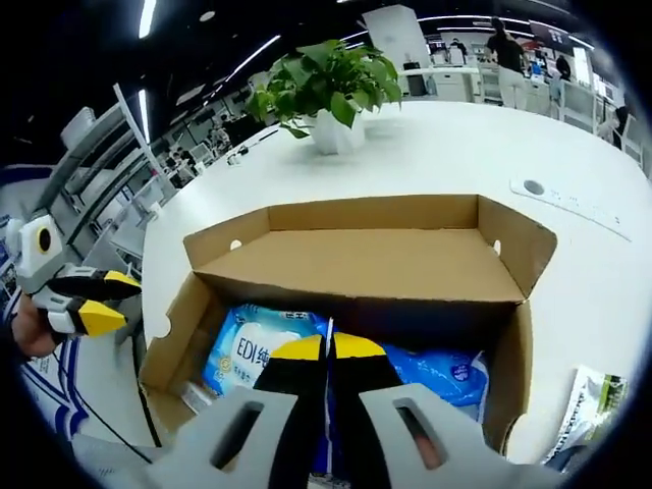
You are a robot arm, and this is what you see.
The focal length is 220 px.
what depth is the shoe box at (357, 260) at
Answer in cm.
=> 17.3 centimetres
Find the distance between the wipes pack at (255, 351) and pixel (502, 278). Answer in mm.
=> 192 millimetres
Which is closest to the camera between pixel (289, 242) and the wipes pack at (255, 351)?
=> the wipes pack at (255, 351)
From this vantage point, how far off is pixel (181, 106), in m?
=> 3.951 metres
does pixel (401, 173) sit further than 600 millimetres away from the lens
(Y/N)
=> N
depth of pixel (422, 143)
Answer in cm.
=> 41.9 centimetres
